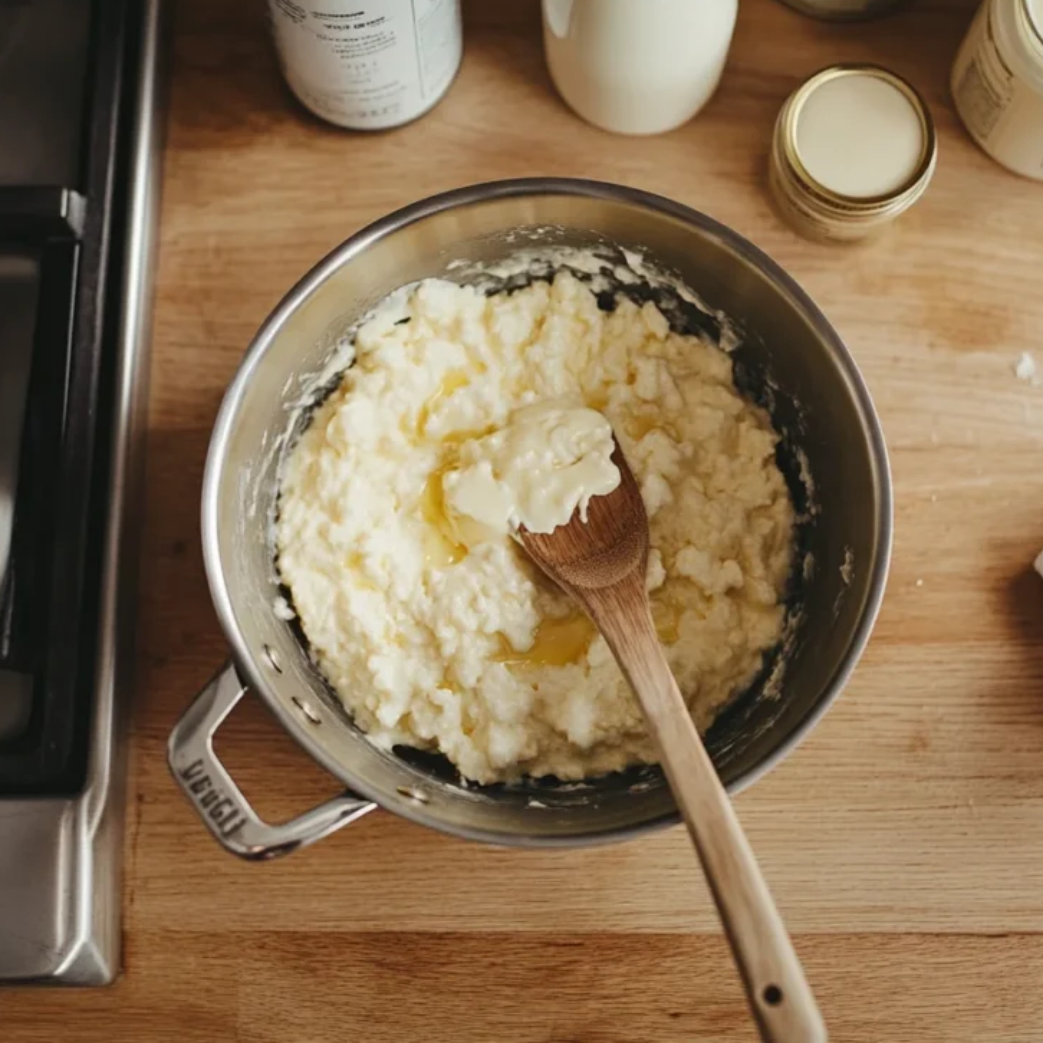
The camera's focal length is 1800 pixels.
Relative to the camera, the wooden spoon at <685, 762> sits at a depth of 609 mm.
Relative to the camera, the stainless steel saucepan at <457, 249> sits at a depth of 690 mm.
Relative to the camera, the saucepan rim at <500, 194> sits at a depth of 653 mm.
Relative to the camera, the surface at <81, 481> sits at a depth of 678 mm.
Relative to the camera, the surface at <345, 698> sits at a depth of 684 mm.
